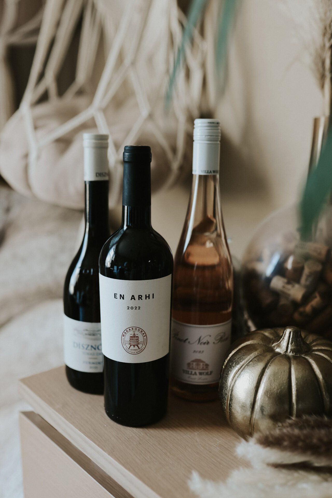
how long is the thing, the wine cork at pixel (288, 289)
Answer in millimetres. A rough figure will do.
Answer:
Estimated 44 mm.
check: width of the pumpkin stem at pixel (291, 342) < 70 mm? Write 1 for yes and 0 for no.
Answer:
1
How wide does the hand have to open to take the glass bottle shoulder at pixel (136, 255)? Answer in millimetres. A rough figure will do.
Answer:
75 mm or so.
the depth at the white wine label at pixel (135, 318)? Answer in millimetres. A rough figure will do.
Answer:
That's 605 mm.
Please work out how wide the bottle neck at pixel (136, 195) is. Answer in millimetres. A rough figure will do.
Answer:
Maybe 29 mm.
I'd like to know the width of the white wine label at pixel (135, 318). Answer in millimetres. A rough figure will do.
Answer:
Around 86 mm, I'd say.
